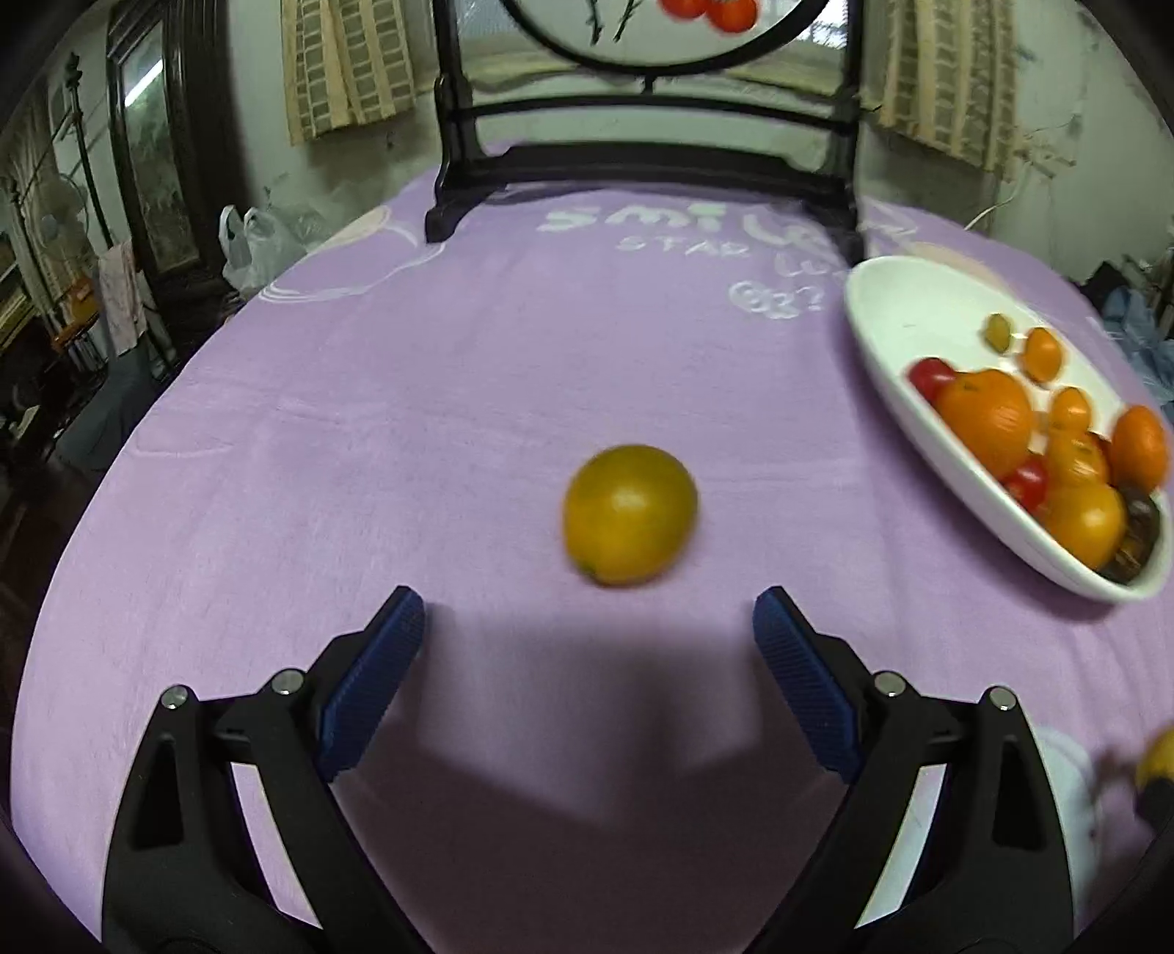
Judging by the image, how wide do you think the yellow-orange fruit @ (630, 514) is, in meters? 0.04 m
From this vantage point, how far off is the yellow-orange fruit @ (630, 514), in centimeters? 11 cm
